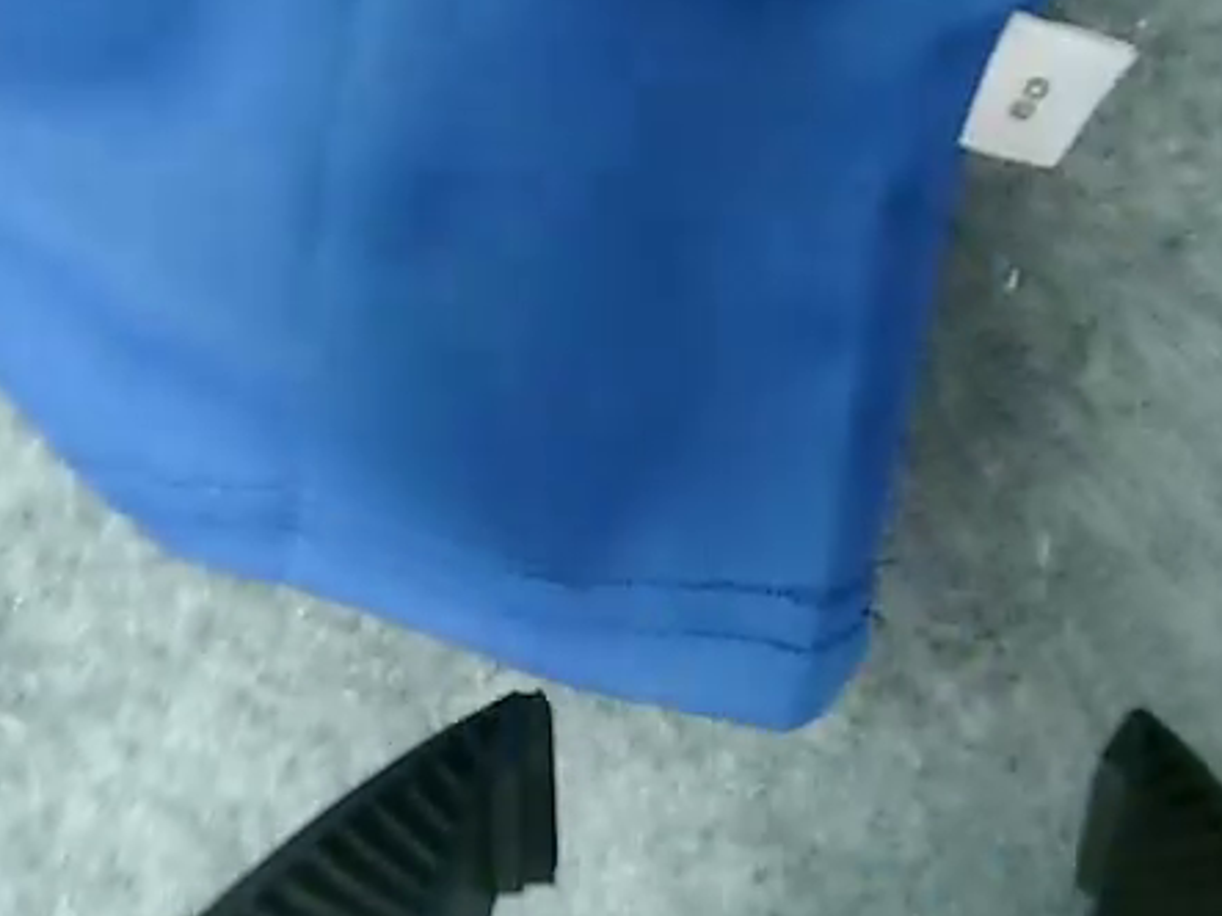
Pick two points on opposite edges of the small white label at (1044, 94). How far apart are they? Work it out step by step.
True size ≈ 1.2 cm
Edges: (987, 72), (1092, 114)
Size in pixels = √((1092 − 987)² + (114 − 72)²) = 113 px
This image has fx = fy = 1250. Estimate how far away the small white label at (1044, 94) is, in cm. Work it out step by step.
Depth = focal length × true size ÷ size in pixels = 1250 × 1.2 ÷ 113 = 13.3 cm
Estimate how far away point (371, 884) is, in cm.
10.1
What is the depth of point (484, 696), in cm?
16.2
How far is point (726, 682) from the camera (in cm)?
13.9
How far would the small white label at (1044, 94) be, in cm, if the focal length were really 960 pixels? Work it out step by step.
Depth = focal length × true size ÷ size in pixels = 960 × 1.2 ÷ 113 = 10.2 cm
